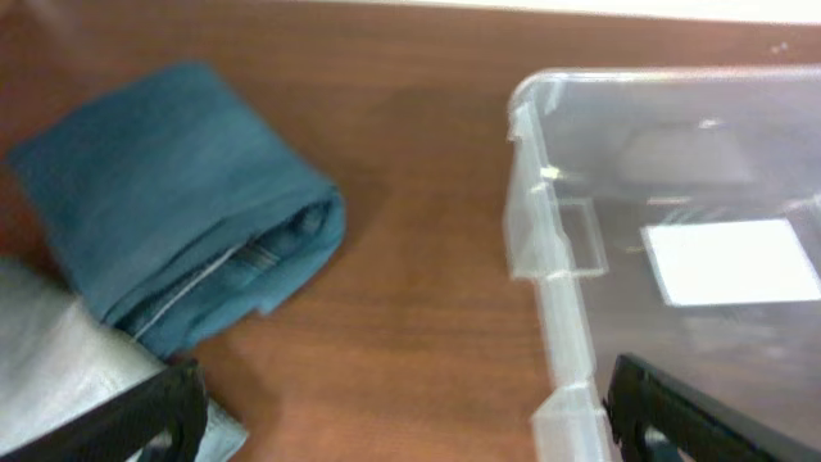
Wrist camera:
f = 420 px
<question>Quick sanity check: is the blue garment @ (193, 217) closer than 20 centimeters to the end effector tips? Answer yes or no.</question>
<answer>No.</answer>
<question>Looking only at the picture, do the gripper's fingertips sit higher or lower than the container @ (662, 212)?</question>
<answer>Lower.</answer>
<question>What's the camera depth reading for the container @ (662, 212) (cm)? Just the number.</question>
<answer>36.6</answer>
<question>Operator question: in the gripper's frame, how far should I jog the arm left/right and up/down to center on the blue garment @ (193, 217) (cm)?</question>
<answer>15.8 left, then 5.1 down</answer>
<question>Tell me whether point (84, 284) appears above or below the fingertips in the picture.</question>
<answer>Above.</answer>
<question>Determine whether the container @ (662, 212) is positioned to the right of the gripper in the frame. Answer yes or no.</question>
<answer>Yes.</answer>
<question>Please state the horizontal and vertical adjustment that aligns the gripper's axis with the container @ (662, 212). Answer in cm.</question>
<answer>22.2 right, then 7.3 down</answer>
